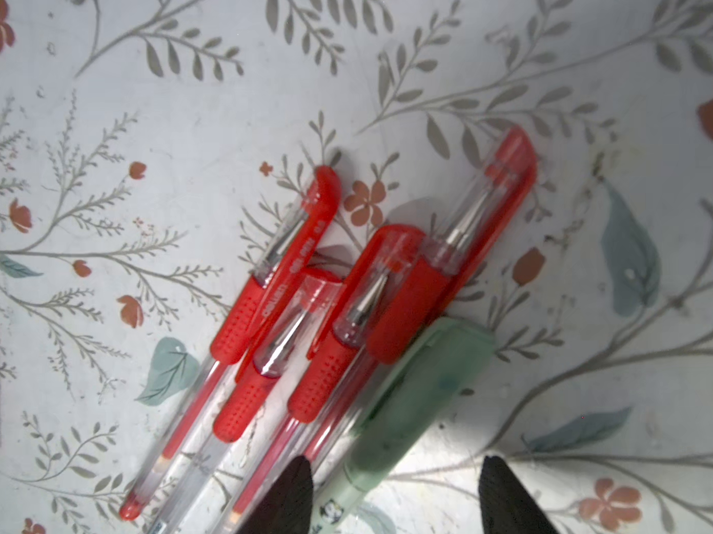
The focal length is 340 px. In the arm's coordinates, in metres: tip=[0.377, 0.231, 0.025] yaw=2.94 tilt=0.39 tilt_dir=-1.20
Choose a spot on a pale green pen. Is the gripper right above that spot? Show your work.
Pale green pen: at (420, 388)
Going straight down, the gripper lands at: (408, 461)
Offset right in the image ≈ 0.004 m
Offset up in the image ≈ 0.022 m
Image right, in the arm's axes = (cos(yaw), sin(yaw)) = (cos(2.94), sin(2.94)) = (-0.980, 0.200)
Image up, in the arm's axes = (-sin(yaw), cos(yaw)) = (-0.200, -0.980)
Move = offset right × image right + offset up × image up = 0.004 × (-0.980, 0.200) + 0.022 × (-0.200, -0.980) = (-0.008, -0.021) m
Goal = tip + move = (0.377, 0.231) + (-0.008, -0.021) = (0.369, 0.210) m
Length of the move = √((-0.008)² + (-0.021)²) = 0.022 m
Lined up (within 0.02 m)? 0.022 ≥ 0.02, so no
